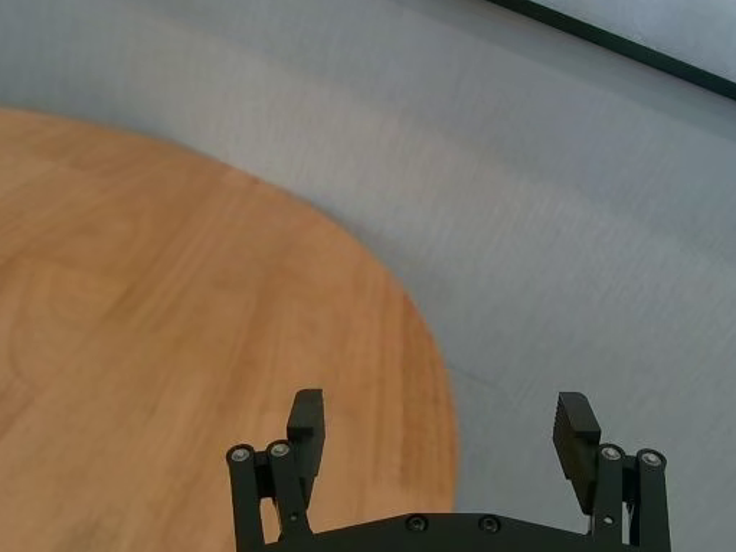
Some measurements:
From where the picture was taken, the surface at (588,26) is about 43 centimeters away.
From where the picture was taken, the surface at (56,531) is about 25 centimeters away.
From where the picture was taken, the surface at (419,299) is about 60 centimeters away.
